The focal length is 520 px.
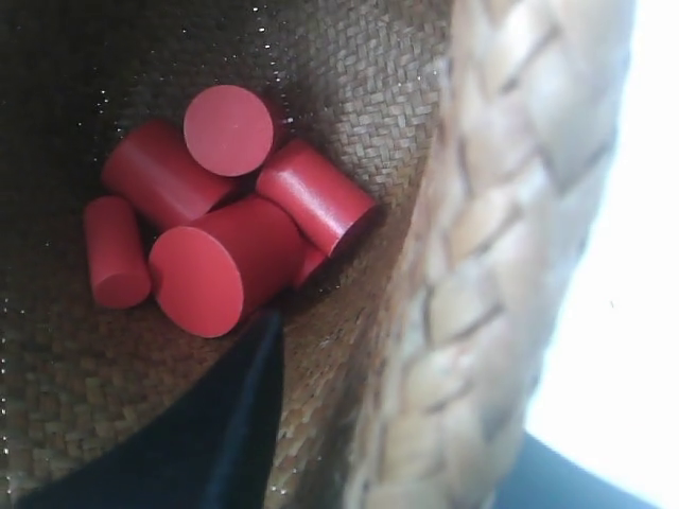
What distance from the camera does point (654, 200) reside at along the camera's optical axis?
31.0 cm

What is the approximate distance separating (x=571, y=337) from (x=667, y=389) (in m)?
0.059

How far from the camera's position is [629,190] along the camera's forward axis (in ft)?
1.019

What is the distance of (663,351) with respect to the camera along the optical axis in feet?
0.981

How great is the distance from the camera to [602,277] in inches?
11.98

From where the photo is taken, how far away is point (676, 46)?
1.048 feet

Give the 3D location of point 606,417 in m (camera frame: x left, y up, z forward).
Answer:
(-0.150, -0.103, 0.296)

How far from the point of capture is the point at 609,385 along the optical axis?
0.298 metres

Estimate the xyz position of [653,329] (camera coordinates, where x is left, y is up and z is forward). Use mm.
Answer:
(-179, -54, 300)

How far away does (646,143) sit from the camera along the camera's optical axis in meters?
0.315

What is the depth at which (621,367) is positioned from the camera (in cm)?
29.8

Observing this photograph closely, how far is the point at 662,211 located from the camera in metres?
0.309

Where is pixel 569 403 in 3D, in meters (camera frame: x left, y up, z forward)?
(-0.130, -0.096, 0.298)
